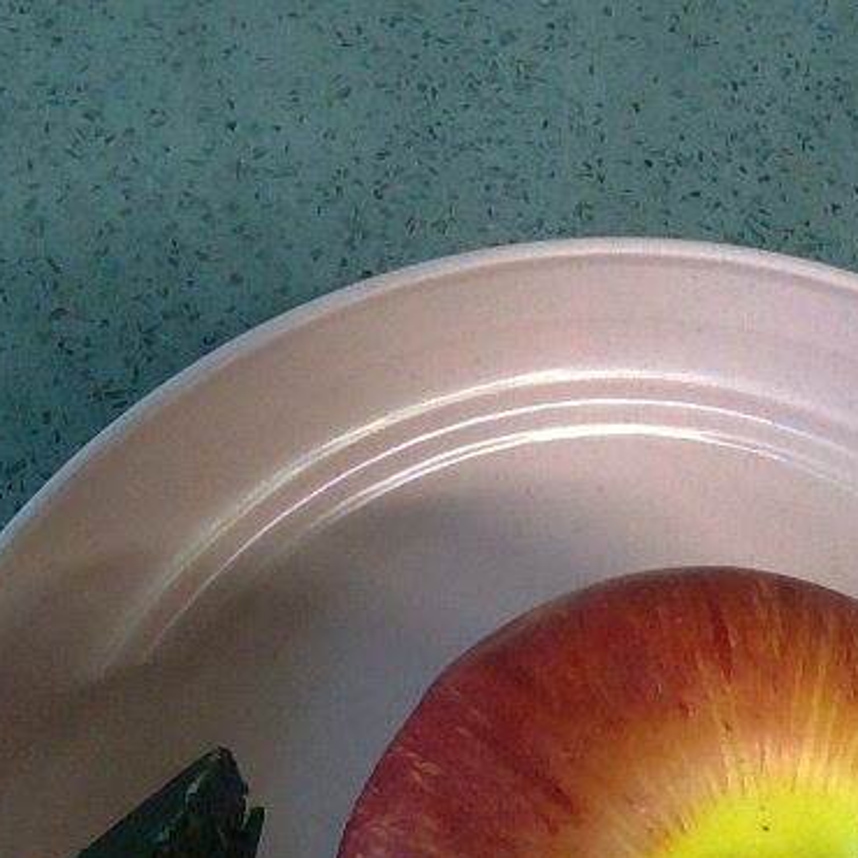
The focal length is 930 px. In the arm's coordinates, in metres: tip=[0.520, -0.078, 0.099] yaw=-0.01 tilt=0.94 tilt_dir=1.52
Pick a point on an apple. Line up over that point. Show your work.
Apple: pixel (720, 856)
Spot straight below the gripper: (613, 762)
Gap right in the image ≈ 0.005 m
Gap up in the image ≈ -0.012 m
Image right, in the arm's axes = (cos(yaw), sin(yaw)) = (cos(-0.01), sin(-0.01)) = (1.000, -0.010)
Image up, in the arm's axes = (-sin(yaw), cos(yaw)) = (0.010, 1.000)
Move = gap right · image right + gap up · image up = 0.005 · (1.000, -0.010) + (-0.012) · (0.010, 1.000) = (0.005, -0.012) m
Target = tip + move = (0.520, -0.078) + (0.005, -0.012) = (0.525, -0.090) m
Length of the move = √(0.005² + (-0.012)²) = 0.013 m
Lined up before moving (within 0.02 m)? 0.013 < 0.02, so yes
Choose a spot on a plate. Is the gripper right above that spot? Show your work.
Plate: pixel (485, 439)
Spot straight below the gripper: (613, 762)
Gap right in the image ≈ -0.015 m
Gap up in the image ≈ 0.057 m
Image right, in the arm's axes = (cos(yaw), sin(yaw)) = (cos(-0.01), sin(-0.01)) = (1.000, -0.010)
Image up, in the arm's axes = (-sin(yaw), cos(yaw)) = (0.010, 1.000)
Move = gap right · image right + gap up · image up = -0.015 · (1.000, -0.010) + 0.057 · (0.010, 1.000) = (-0.014, 0.057) m
Target = tip + move = (0.520, -0.078) + (-0.014, 0.057) = (0.506, -0.021) m
Length of the move = √((-0.014)² + 0.057²) = 0.059 m
Lined up (within 0.02 m)? 0.059 ≥ 0.02, so no
